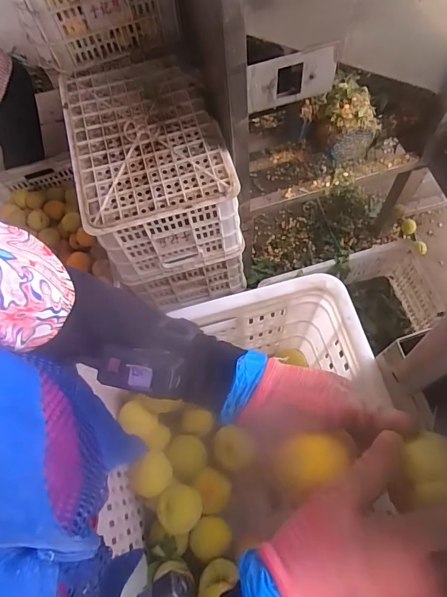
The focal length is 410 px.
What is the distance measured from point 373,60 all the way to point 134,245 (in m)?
0.65

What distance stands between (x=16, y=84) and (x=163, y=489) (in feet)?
4.73

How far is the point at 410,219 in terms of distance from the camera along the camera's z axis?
157.7 centimetres

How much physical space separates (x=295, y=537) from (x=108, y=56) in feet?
3.68

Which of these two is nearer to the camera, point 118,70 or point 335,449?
point 335,449

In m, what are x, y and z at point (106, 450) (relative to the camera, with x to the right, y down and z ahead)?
(-0.093, 0.121, 0.336)

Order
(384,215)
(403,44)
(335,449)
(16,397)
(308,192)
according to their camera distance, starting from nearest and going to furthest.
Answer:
1. (16,397)
2. (335,449)
3. (403,44)
4. (308,192)
5. (384,215)

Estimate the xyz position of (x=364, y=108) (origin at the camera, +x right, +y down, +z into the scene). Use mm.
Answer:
(361, -487, 1033)

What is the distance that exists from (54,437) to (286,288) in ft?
0.99

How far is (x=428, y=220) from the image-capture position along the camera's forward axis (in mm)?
1552

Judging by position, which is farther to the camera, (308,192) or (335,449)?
(308,192)

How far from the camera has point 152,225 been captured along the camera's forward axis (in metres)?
0.90

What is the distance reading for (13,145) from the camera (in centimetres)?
142.4

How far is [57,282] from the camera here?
341 millimetres

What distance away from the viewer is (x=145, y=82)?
0.99m

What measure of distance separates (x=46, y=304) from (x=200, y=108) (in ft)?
2.62

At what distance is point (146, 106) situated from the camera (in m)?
0.98

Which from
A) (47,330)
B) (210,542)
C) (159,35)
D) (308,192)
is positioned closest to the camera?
(47,330)

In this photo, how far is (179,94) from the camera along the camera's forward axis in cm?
98.5

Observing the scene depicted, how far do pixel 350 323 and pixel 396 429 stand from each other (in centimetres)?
19.0

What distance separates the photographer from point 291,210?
160.6cm

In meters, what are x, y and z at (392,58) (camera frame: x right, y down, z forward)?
(0.350, -0.497, 0.831)
